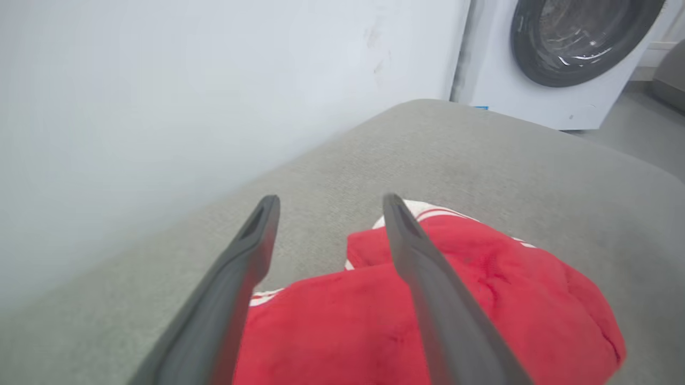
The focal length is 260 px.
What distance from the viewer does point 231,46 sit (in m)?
0.419

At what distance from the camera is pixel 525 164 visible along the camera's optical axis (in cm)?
38.0

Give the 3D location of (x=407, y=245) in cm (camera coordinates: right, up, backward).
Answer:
(2.0, -1.9, -7.9)

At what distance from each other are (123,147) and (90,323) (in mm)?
268

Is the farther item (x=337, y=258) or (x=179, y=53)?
(x=179, y=53)

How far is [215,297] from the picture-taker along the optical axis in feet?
0.211

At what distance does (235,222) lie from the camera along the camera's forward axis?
0.311 m

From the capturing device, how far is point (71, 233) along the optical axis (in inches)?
15.16

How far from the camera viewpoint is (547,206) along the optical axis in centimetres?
30.7

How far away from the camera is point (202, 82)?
0.416 m

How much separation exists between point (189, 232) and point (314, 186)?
16.2cm

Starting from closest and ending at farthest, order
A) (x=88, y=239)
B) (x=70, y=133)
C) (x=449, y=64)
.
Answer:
(x=70, y=133), (x=88, y=239), (x=449, y=64)

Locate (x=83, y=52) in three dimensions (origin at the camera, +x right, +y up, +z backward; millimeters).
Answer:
(-327, 169, -312)

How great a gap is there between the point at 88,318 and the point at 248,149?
1.165ft

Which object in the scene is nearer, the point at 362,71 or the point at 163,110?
the point at 163,110

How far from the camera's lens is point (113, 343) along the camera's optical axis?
0.202m

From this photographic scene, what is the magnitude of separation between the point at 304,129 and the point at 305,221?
1.070 feet
